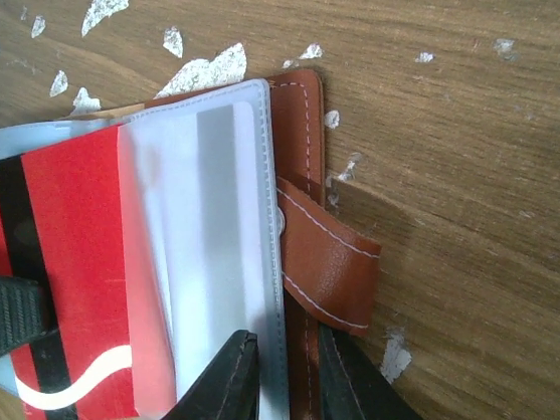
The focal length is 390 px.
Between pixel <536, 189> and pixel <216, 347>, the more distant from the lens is pixel <216, 347>.
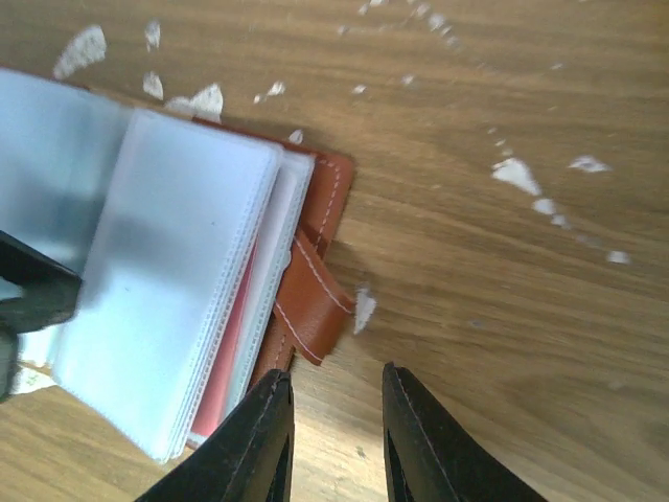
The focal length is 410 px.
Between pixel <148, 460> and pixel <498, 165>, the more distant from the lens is pixel <148, 460>.
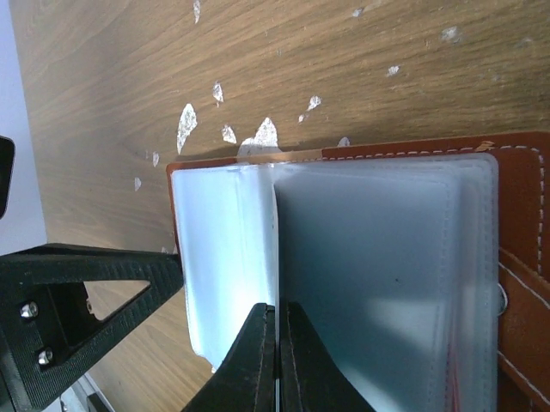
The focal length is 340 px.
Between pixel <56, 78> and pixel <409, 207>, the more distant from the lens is pixel <56, 78>.
